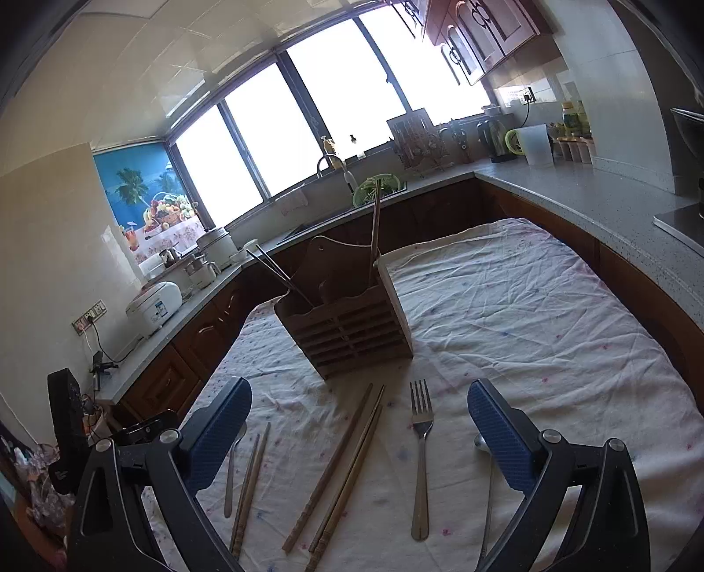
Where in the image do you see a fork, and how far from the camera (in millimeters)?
(421, 453), 233 millimeters

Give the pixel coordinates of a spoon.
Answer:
(482, 445)

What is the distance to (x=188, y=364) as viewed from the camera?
1.06 metres

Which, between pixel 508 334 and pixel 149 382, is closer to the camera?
pixel 508 334

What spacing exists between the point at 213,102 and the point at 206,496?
104.21 inches

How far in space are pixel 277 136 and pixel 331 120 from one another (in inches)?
18.66

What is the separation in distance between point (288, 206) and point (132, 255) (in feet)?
4.00

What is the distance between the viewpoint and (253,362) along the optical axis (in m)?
0.54

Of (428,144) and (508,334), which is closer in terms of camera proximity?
(508,334)

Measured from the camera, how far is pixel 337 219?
135.0 centimetres

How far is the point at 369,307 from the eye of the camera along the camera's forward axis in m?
0.33

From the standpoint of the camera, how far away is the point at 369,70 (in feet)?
4.78

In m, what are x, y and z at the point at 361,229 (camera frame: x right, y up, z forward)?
(0.017, 0.373, 1.371)

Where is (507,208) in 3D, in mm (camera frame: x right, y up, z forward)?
(545, 339, 838)

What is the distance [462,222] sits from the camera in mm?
1256

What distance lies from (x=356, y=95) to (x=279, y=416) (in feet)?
6.87

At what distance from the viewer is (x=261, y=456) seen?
30.6cm

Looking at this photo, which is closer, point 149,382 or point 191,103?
point 149,382

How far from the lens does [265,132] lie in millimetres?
1820
